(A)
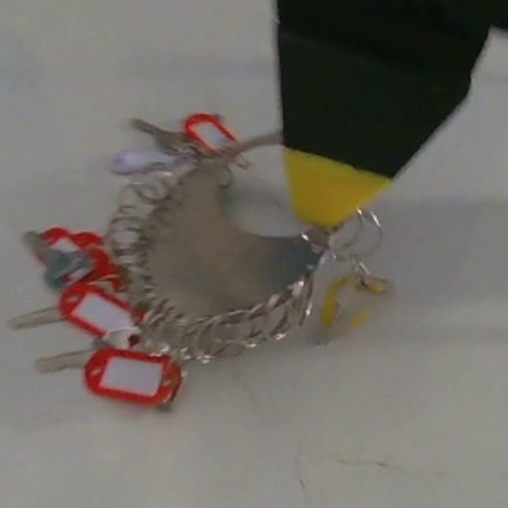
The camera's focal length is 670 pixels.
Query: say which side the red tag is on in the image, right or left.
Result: left
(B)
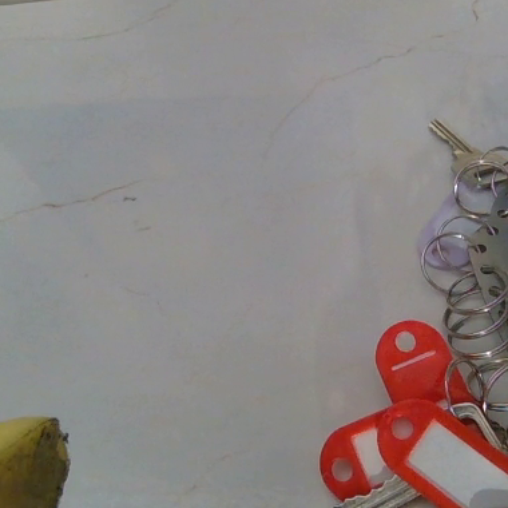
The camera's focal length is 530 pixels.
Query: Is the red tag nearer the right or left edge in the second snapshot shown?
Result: right
